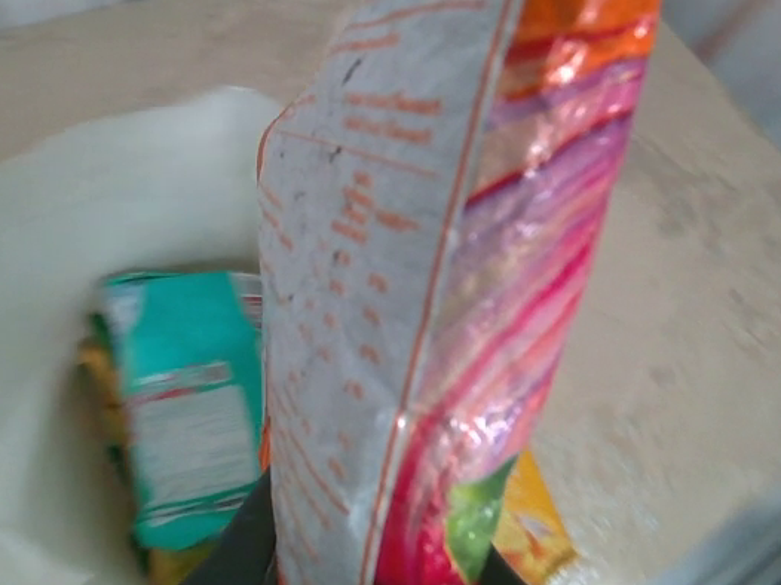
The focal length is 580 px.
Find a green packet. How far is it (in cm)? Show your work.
Location: (180, 331)
Endpoints: (177, 274), (184, 548)
Size in pixels = √((184 − 177)² + (548 − 274)²) = 274 px
Physical size ≈ 15.4 cm
Depth = focal length × physical size ÷ size in pixels = 580 × 15.4 ÷ 274 = 32.6 cm
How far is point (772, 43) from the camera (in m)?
0.687
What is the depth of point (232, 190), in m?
0.320
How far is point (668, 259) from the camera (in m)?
0.575
